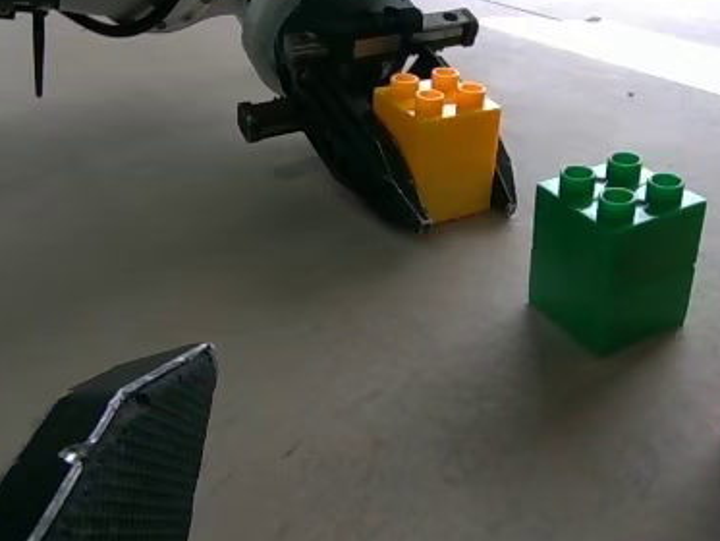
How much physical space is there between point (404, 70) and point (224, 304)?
12.6 centimetres

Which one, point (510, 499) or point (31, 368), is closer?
point (510, 499)

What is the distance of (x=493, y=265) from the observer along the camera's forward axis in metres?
0.239

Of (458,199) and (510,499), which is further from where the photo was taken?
(458,199)

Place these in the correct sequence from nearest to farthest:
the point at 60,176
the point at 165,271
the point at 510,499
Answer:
the point at 510,499 < the point at 165,271 < the point at 60,176

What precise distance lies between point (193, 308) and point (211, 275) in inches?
0.67

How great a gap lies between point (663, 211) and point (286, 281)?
11.4 cm

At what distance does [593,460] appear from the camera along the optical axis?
0.560ft

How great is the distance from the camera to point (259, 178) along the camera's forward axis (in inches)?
11.71

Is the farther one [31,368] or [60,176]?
[60,176]

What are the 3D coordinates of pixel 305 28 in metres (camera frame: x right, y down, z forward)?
(-0.019, -0.087, 0.277)

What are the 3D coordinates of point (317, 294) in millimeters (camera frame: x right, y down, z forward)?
(-13, 7, 232)

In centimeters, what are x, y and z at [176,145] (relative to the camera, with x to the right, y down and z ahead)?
(-7.6, -5.2, 32.5)

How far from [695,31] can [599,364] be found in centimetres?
29.3

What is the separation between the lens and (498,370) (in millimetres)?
200

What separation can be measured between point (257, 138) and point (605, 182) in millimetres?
137

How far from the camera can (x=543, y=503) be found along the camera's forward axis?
16.2cm

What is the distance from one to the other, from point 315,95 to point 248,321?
9.3 cm

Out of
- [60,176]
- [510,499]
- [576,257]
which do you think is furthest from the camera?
[60,176]

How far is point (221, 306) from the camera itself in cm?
23.0

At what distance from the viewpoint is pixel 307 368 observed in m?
0.205

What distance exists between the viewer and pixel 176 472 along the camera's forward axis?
3.49 inches

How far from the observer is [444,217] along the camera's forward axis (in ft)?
0.862
